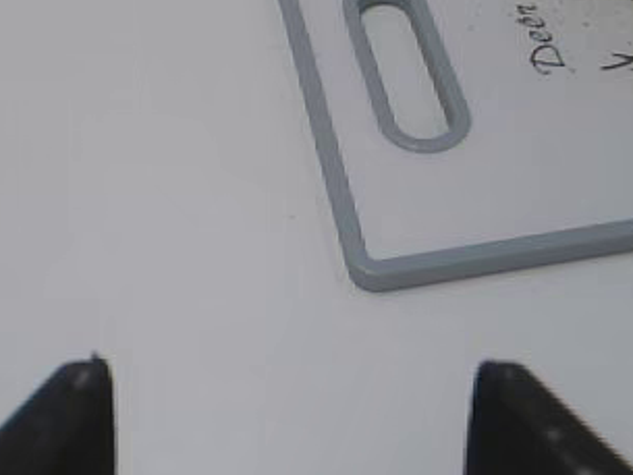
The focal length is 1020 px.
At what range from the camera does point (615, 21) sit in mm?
471

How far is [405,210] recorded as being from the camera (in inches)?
16.26

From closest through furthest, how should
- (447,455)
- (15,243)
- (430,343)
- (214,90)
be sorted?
1. (447,455)
2. (430,343)
3. (15,243)
4. (214,90)

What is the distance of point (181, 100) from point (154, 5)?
66 mm

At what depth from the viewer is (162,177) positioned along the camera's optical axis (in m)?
0.430

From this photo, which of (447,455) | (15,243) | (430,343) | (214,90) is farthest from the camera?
(214,90)

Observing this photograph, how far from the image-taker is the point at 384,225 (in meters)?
0.409

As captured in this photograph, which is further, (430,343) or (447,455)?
(430,343)

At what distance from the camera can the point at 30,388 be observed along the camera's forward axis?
14.73 inches

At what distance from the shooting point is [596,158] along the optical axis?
42.6cm

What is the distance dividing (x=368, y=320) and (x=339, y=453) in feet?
0.177

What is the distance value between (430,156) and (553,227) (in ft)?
0.191

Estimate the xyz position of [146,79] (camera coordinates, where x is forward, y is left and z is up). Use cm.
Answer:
(46.2, 7.8, 7.3)

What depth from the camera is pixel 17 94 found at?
1.504 feet

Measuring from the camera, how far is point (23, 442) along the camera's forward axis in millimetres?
96

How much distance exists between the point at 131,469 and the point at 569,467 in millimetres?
283

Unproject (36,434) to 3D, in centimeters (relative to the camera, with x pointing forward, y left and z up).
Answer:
(9.7, 2.7, -1.9)

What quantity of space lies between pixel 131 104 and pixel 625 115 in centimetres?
21.6

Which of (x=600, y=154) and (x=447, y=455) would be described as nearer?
(x=447, y=455)

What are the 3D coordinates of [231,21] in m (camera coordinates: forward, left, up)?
(0.484, 0.041, 0.104)

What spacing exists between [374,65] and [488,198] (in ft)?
0.286

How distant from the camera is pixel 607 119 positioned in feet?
1.437
